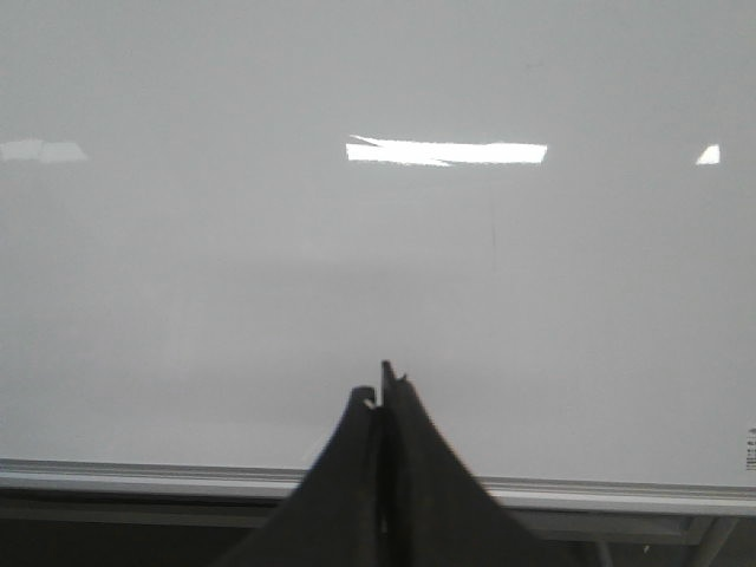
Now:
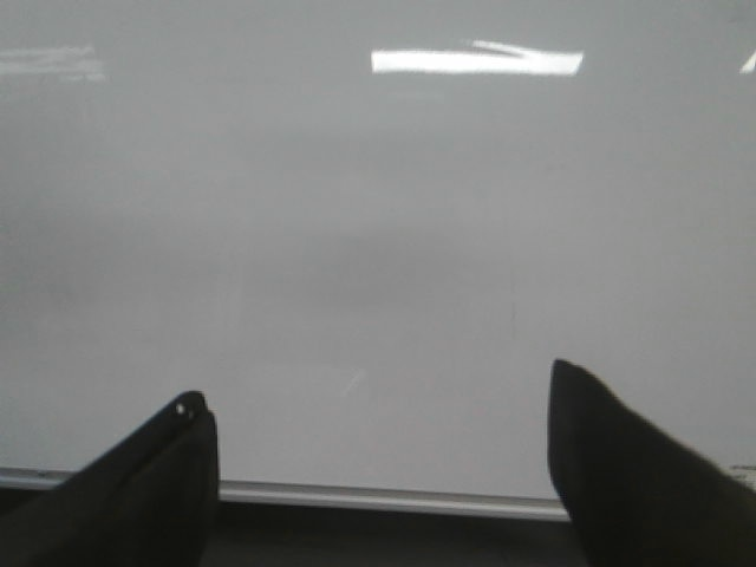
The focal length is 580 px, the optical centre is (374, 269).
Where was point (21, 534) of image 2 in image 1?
on the gripper
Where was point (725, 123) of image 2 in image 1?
[709, 21]
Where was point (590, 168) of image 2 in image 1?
[570, 70]
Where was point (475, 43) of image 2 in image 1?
out of view
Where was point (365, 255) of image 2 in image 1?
[326, 172]
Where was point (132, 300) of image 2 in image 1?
[55, 230]
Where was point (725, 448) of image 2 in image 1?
[742, 406]
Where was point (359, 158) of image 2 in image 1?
[320, 61]
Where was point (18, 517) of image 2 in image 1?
on the gripper
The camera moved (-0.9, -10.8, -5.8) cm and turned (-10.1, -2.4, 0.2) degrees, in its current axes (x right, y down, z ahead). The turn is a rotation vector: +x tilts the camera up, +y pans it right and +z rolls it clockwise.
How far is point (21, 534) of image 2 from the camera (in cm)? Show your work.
In image 1: it moves with the camera, so can't triangulate
Depth by eye ≈ 6.9 cm
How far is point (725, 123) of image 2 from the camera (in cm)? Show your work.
In image 1: (709, 21)
Lens distortion: small
With the camera's turn undone = (709, 21) rotated by (10.1, 2.4, -0.2) degrees = (778, -122)
Shift in y = -122 − 123 = -245 px
Pixels from centre = -122 − 269 = -391 px
Depth = (focal length × move down − pixels from centre × move ahead) ÷ shift = (580 × (-10.8) − (-391) × (-5.8)) ÷ (-245) = (-6264 − 2267.8) ÷ (-245) = -8531.8 ÷ (-245) = 34.8 cm
